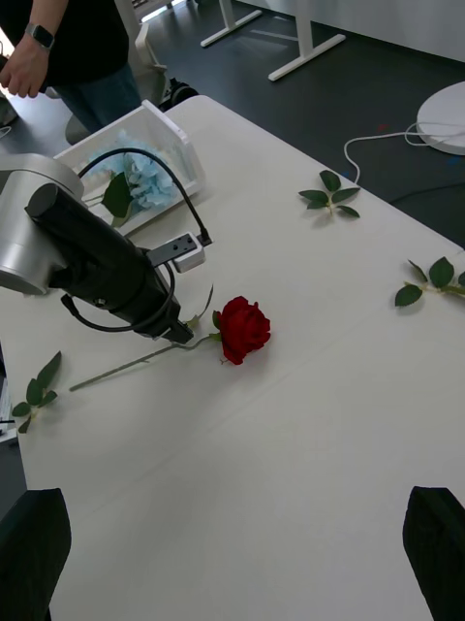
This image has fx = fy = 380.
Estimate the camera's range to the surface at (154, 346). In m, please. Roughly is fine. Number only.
0.63

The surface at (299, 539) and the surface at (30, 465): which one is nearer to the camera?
surface at (299, 539)

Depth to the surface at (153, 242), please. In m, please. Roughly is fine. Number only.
0.78

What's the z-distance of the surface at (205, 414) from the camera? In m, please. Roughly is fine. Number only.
0.53

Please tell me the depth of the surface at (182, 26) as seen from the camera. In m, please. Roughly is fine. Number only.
3.71

